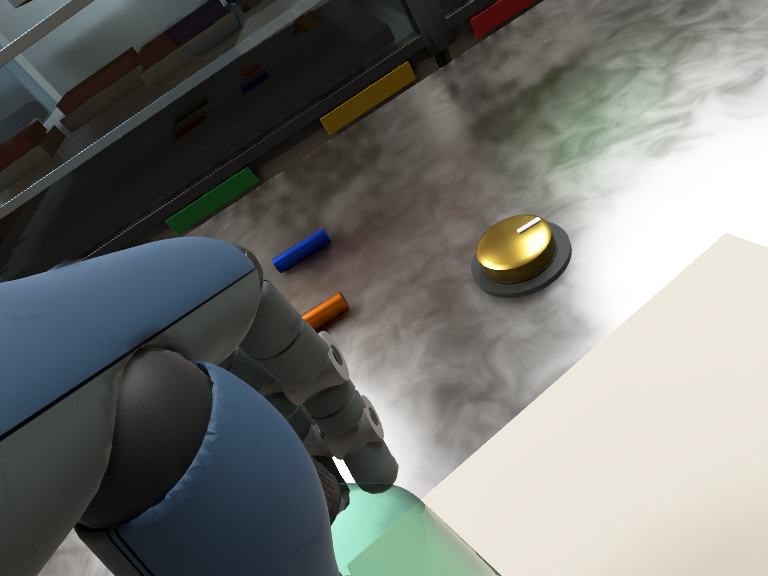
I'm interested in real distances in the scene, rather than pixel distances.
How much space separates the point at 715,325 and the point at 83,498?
0.454 m

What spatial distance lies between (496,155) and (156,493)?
0.775 m

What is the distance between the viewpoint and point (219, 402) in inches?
4.49

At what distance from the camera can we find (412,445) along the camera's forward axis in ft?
1.741

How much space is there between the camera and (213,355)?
0.151 metres

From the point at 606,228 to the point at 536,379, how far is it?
0.686 feet

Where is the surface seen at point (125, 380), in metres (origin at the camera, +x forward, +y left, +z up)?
(0.105, 0.052, -0.018)

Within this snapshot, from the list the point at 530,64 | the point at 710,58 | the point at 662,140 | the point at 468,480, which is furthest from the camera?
the point at 530,64

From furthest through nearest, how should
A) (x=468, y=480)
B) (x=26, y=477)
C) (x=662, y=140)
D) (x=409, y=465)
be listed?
(x=662, y=140) > (x=409, y=465) > (x=468, y=480) > (x=26, y=477)

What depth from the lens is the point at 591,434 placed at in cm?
40.6

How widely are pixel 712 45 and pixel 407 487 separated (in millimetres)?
725

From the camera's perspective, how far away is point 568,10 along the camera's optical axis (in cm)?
102.1

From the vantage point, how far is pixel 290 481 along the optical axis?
0.121m

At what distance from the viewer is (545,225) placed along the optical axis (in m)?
0.600

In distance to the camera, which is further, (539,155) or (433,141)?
(433,141)

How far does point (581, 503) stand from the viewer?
377 mm

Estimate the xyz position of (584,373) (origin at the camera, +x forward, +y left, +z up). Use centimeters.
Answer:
(44.3, -17.0, -7.2)

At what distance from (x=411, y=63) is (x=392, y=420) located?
102.6 cm

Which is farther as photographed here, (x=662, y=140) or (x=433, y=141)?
(x=433, y=141)

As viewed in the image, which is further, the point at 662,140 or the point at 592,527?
the point at 662,140

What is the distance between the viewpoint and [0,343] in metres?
0.084

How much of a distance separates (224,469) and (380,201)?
79.1 centimetres

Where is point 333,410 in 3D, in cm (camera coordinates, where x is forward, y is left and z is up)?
(25.0, 2.4, -5.8)
